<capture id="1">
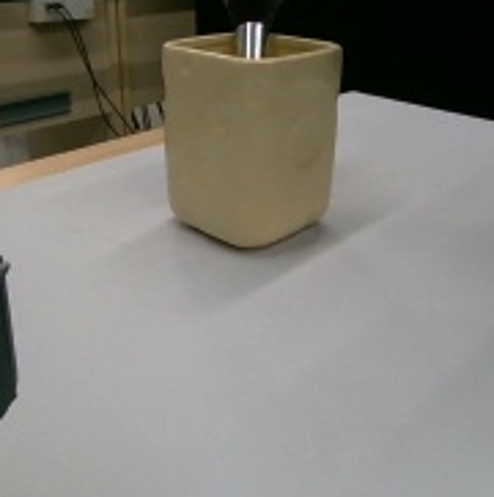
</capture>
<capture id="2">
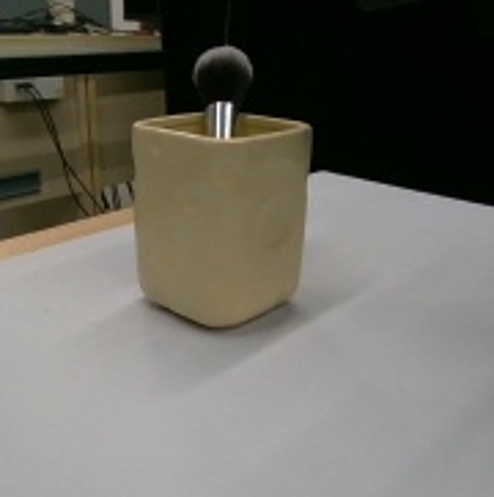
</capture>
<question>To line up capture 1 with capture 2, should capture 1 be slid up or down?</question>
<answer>down</answer>
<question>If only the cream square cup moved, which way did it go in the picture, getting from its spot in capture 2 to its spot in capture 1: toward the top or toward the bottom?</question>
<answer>toward the top</answer>
